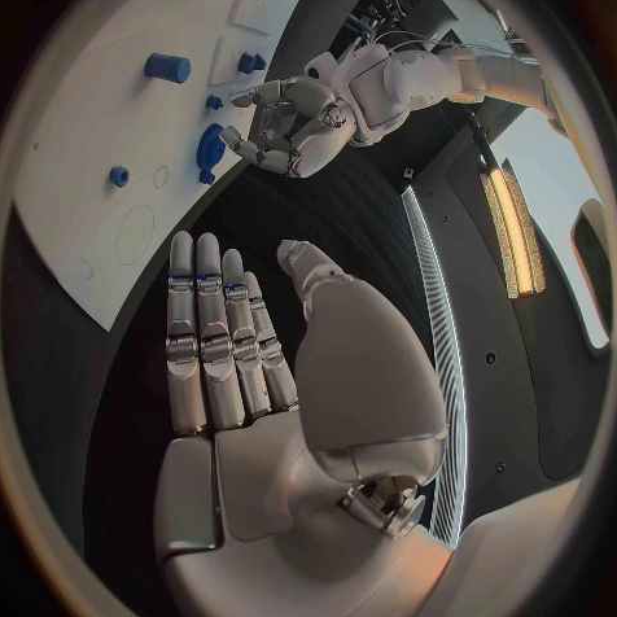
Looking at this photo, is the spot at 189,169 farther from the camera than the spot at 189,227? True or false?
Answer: False.
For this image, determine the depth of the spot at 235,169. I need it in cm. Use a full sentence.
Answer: By my estimate, the spot at 235,169 is 37.9 cm from the camera.
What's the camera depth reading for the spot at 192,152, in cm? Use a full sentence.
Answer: From the viewpoint of this photo, the spot at 192,152 is 17.0 cm away.
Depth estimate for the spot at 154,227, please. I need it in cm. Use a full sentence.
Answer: From the lens, the spot at 154,227 is about 17.0 cm away.
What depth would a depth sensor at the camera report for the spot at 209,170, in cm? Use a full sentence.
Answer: The spot at 209,170 is at a depth of 21.8 cm.
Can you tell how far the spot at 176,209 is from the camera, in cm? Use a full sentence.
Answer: Seen from the camera, the spot at 176,209 lies at a depth of 20.3 cm.
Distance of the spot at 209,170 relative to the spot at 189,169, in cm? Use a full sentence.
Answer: From the spot at 189,169 to the spot at 209,170 it is 3.9 cm.
